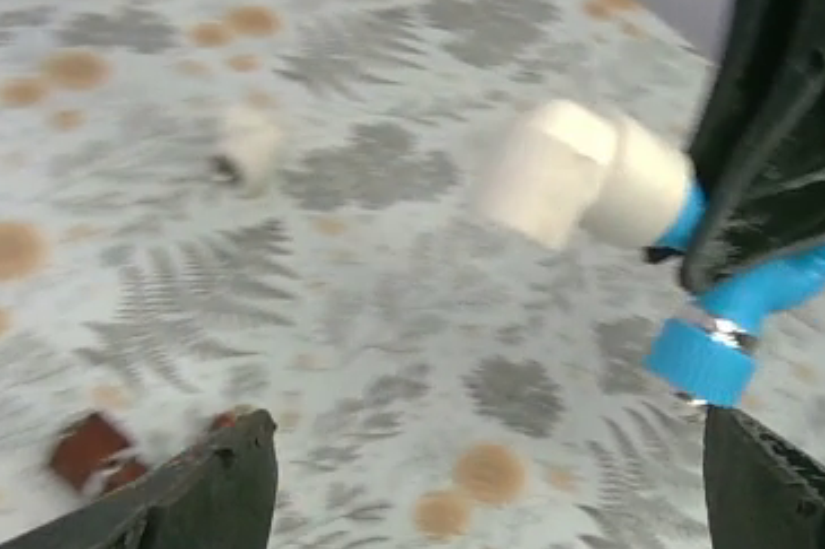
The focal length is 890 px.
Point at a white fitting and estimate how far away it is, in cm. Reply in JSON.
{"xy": [570, 170], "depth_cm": 25.8}
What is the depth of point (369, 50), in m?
0.719
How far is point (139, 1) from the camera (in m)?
0.684
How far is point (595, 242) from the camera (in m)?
0.649
